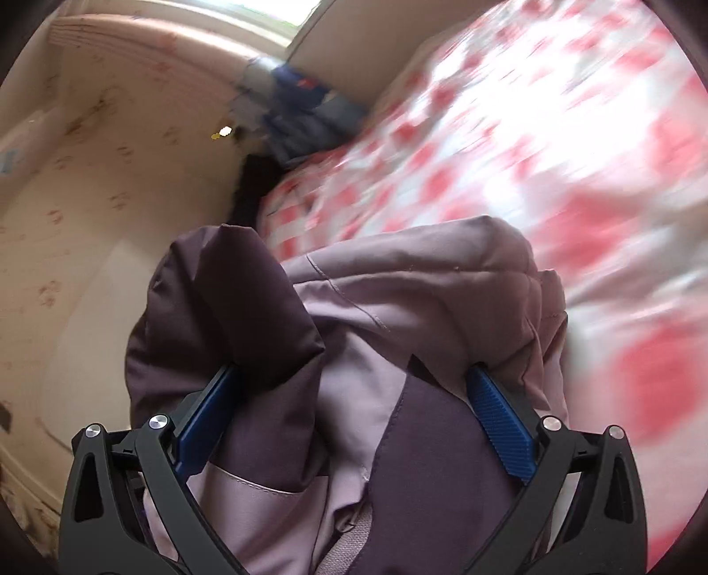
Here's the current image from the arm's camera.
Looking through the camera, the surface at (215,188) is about 1.24 m away.
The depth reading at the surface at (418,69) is 0.60 m.
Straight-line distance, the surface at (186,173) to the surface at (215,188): 0.20 m.
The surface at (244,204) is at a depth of 1.01 m.
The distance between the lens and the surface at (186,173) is 1.17 m.
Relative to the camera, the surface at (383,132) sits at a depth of 0.65 m.
